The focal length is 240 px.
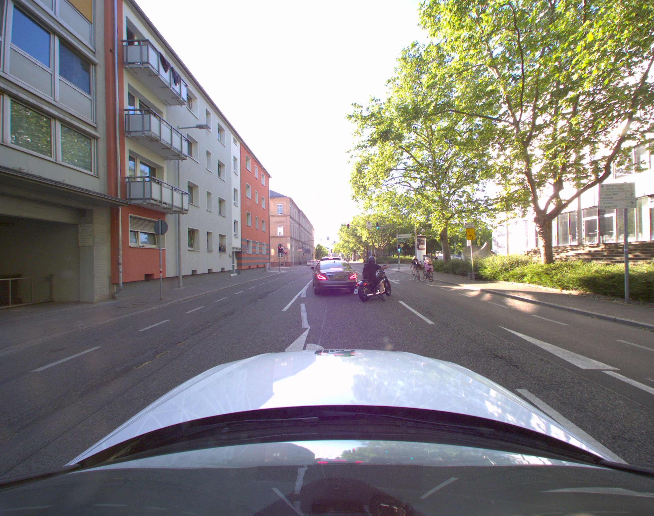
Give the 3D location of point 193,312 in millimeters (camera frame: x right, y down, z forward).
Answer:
(-4361, 1725, 7712)

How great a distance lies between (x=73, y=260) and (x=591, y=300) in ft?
58.2

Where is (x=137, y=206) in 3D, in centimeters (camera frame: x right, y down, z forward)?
(-839, -213, 1057)

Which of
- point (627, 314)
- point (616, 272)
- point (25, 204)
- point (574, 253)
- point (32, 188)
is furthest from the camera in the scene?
point (574, 253)

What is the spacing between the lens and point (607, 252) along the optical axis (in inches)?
576

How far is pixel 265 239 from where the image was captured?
97.4ft

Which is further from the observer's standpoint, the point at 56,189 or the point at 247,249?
the point at 247,249

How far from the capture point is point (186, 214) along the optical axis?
12.5m

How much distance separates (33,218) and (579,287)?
60.3ft

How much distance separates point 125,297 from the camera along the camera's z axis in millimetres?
9963

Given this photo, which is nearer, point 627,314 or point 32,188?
point 627,314

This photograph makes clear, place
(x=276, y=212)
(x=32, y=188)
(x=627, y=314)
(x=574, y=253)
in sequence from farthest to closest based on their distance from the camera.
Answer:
(x=276, y=212)
(x=574, y=253)
(x=32, y=188)
(x=627, y=314)

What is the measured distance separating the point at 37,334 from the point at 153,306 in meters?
3.28

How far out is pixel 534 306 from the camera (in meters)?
7.56

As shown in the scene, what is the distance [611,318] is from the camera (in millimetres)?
5986

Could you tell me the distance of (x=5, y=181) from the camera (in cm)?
615

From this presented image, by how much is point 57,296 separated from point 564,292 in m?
18.8

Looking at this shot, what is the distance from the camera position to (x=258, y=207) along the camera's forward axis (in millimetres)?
27449

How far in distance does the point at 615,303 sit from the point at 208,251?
19.1 meters

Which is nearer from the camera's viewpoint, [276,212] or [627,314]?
[627,314]

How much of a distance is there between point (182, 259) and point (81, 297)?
16.5ft

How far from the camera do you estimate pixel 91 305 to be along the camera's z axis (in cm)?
851

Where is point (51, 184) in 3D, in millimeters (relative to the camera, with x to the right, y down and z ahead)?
(-7676, -1948, 6712)
